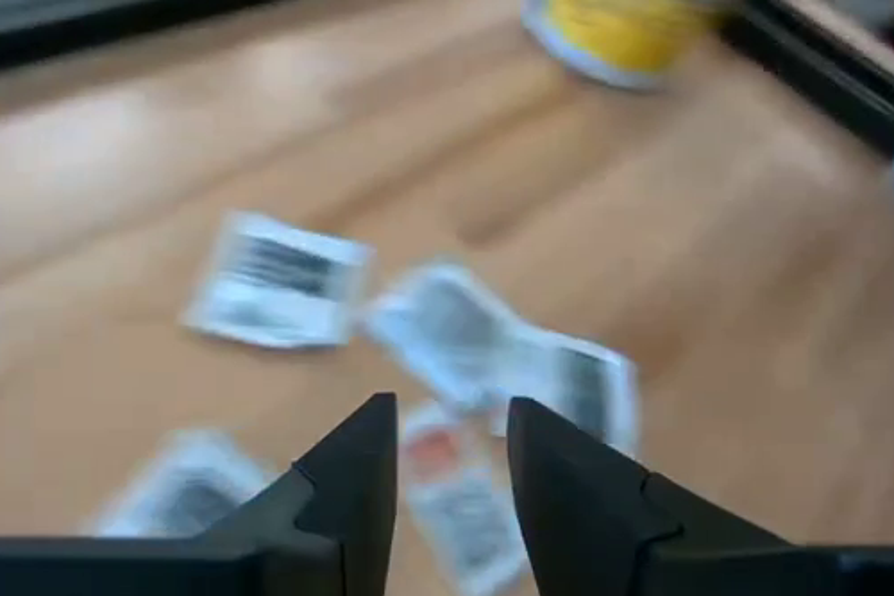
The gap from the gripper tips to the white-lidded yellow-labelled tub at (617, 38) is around 30.9 centimetres.
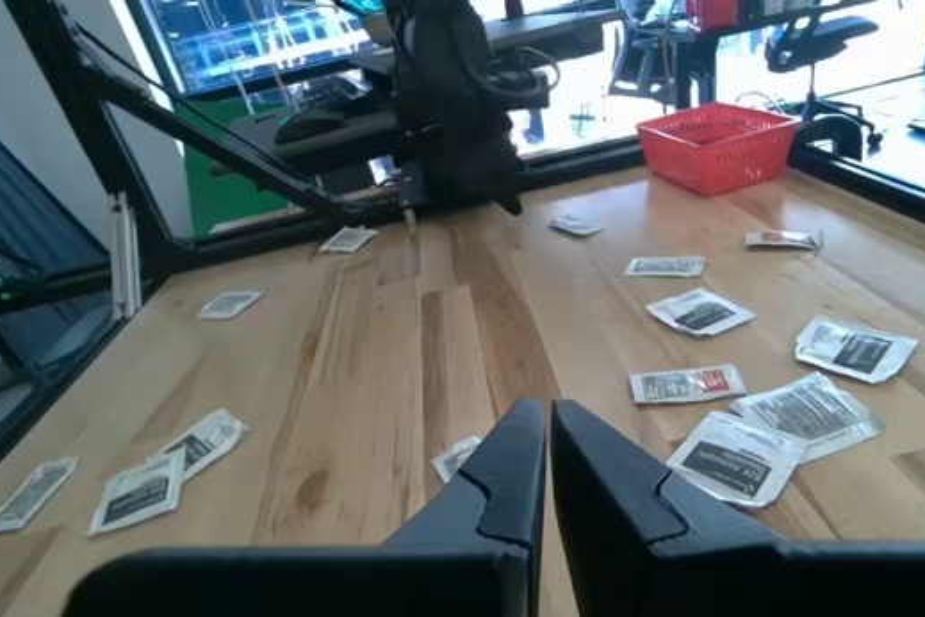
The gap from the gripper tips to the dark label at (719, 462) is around 20.6 centimetres.
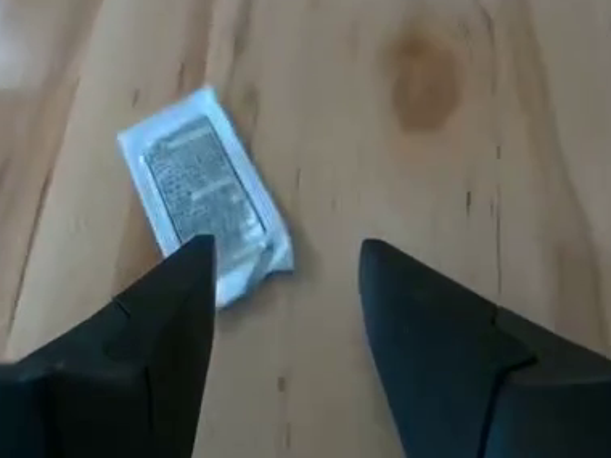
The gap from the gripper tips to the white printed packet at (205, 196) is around 3.9 centimetres.
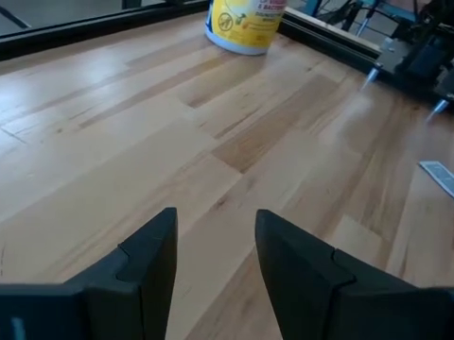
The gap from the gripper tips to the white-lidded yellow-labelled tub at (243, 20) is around 39.3 centimetres.
